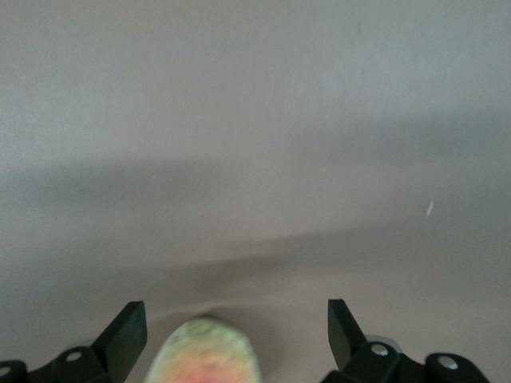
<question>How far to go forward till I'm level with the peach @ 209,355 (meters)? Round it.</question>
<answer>Approx. 0.04 meters.</answer>
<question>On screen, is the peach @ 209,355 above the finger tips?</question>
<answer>No.</answer>
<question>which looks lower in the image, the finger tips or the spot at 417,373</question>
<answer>The spot at 417,373.</answer>
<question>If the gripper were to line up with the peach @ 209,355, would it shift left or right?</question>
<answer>left</answer>
